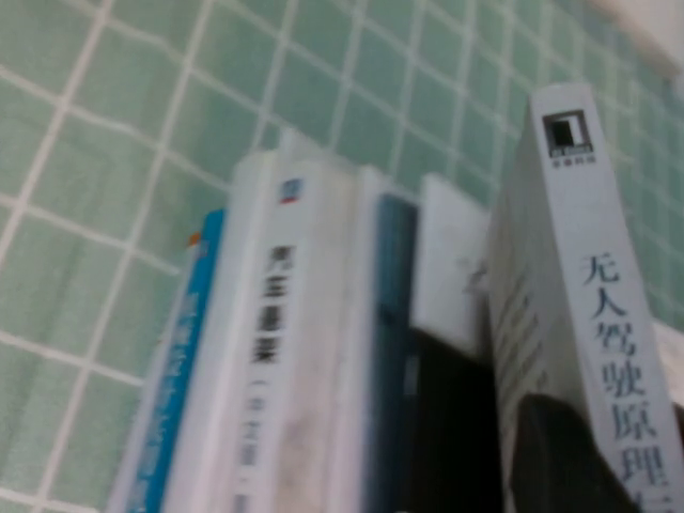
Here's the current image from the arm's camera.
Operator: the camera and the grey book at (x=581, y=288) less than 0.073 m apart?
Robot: no
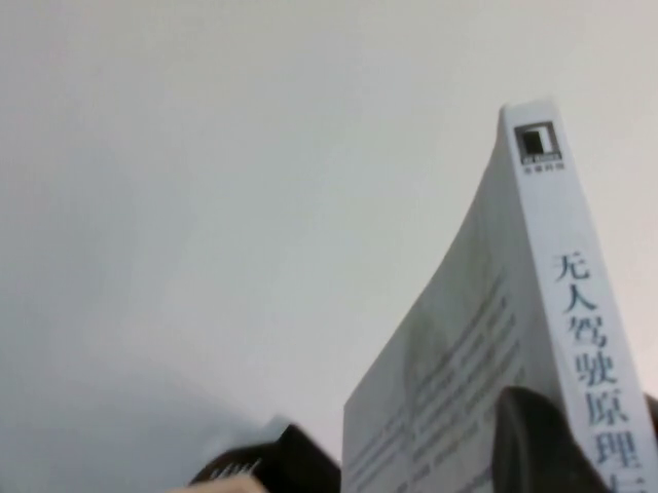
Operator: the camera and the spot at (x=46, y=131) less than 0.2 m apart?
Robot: no
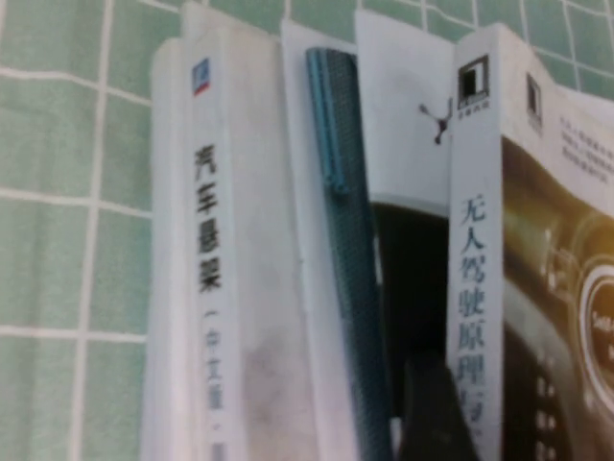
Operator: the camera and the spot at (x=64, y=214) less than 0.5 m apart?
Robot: yes
